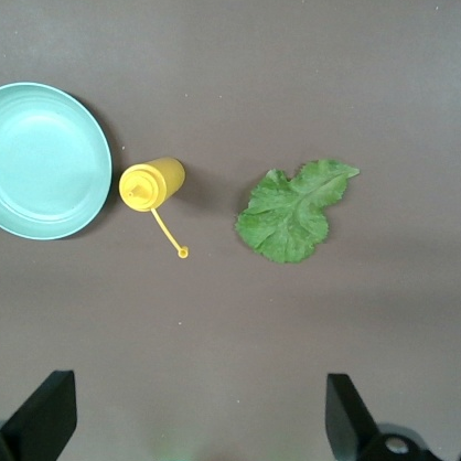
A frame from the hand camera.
Where would the green lettuce leaf be in the camera's coordinate system (x right, y down, z forward)? Give x, y, z in centimetres. -> (6.5, -0.3, 56.2)
Suppose the fingertips of the gripper sit at the origin. Along the camera axes, x right, y down, z forward, where is the yellow squeeze bottle, in centimetres? -> (-6.9, -10.3, 24.7)
